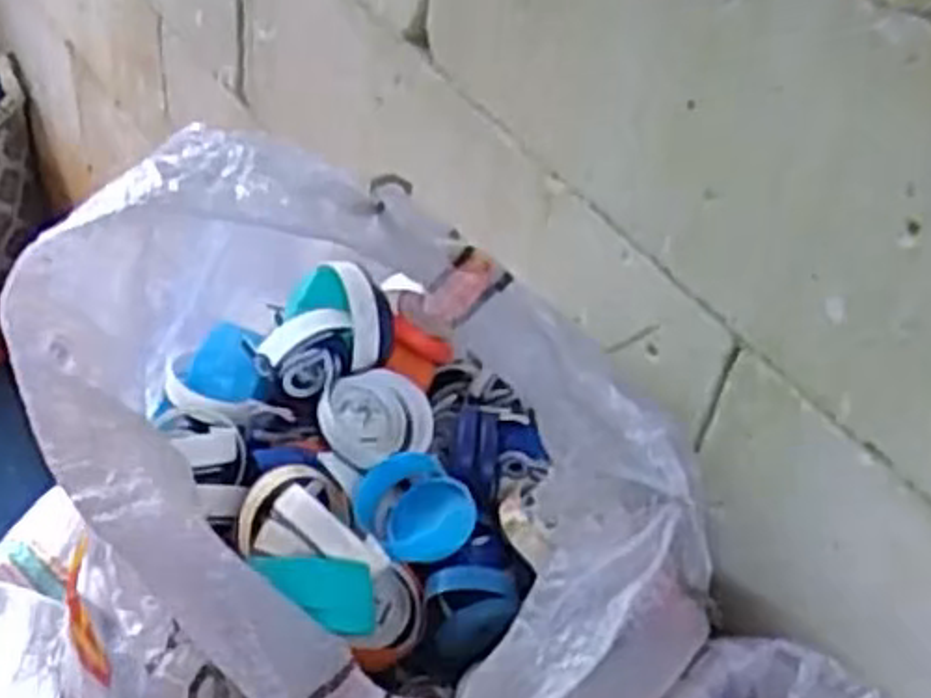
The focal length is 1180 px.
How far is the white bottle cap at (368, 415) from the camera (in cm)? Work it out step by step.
Edges: (321, 436), (428, 399)
Physical size ≈ 7.0 cm
Size in the image = sqrt((428 - 321)^2 + (436 - 399)^2) = 113 px
Distance from the camera = focal length * physical size / size in the image = 1180 * 7.0 / 113 = 73.1 cm
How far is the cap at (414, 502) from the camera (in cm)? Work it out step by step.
Edges: (371, 468), (460, 552)
Physical size ≈ 7.3 cm
Size in the image = sqrt((460 - 371)^2 + (552 - 468)^2) = 122 px
Distance from the camera = focal length * physical size / size in the image = 1180 * 7.3 / 122 = 70.6 cm
